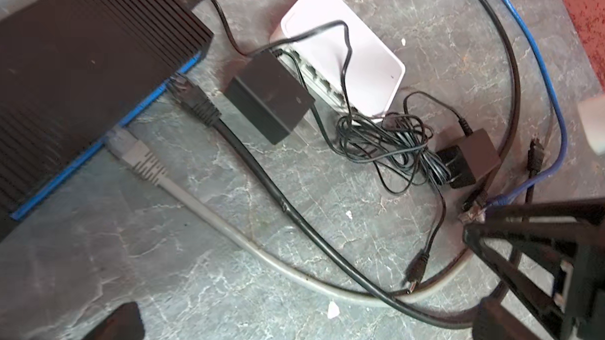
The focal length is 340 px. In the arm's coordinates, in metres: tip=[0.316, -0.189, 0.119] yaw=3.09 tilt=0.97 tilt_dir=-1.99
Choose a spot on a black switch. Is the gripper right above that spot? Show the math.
Black switch: at (12, 104)
Where the gripper would land: (207, 305)
Gap right in the picture ≈ -0.099 m
Gap up in the picture ≈ 0.077 m
Picture right, in the arm's axes = (cos(yaw), sin(yaw)) = (cos(3.09), sin(3.09)) = (-0.999, 0.052)
Picture up, in the arm's axes = (-sin(yaw), cos(yaw)) = (-0.052, -0.999)
Move = gap right × picture right + gap up × picture up = -0.099 × (-0.999, 0.052) + 0.077 × (-0.052, -0.999) = (0.095, -0.082) m
New position = tip + move = (0.316, -0.189) + (0.095, -0.082) = (0.411, -0.271) m
Length of the move = √(0.095² + (-0.082)²) = 0.125 m
Lined up (within 0.02 m)? 0.125 ≥ 0.02, so no
